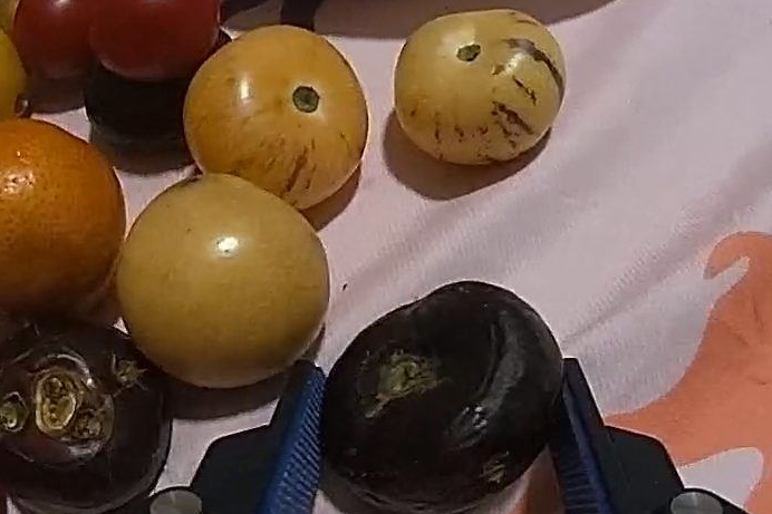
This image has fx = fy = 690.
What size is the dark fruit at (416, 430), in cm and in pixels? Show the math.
Actual size ≈ 4.5 cm
Endpoints: (354, 499), (530, 306)
Size in the image = √((530 - 354)² + (499 - 306)²) = 261 px
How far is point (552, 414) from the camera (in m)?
0.110
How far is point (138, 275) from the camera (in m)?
0.111
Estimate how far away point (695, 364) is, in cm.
13.1
